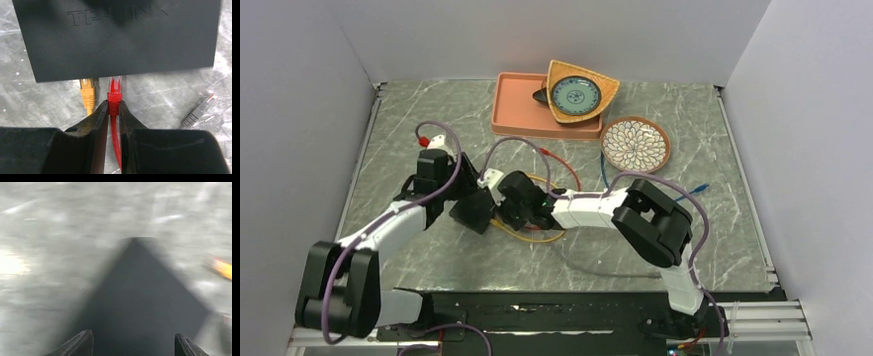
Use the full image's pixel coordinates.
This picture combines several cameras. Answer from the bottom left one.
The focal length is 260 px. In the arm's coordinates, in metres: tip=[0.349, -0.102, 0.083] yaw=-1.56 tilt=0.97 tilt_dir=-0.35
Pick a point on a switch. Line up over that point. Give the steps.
Switch: at (131, 299)
Where the gripper would land: (108, 331)
Error right in the image ≈ 0.017 m
Error up in the image ≈ 0.024 m
Image right, in the arm's axes = (cos(yaw), sin(yaw)) = (cos(-1.56), sin(-1.56)) = (0.011, -1.000)
Image up, in the arm's axes = (-sin(yaw), cos(yaw)) = (1.000, 0.011)
Move = error right · image right + error up · image up = 0.017 · (0.011, -1.000) + 0.024 · (1.000, 0.011) = (0.024, -0.017) m
New position = tip + move = (0.349, -0.102) + (0.024, -0.017) = (0.373, -0.119) m
Length of the move = √(0.024² + (-0.017)²) = 0.029 m
Already lined up (within 0.02 m)? 0.029 ≥ 0.02, so no
